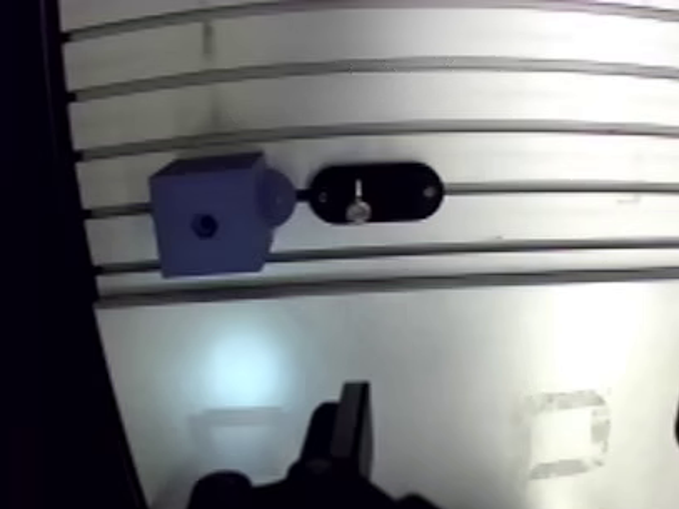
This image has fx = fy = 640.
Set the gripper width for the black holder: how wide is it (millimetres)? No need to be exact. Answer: 44 mm
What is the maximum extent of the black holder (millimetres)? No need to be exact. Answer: 111 mm
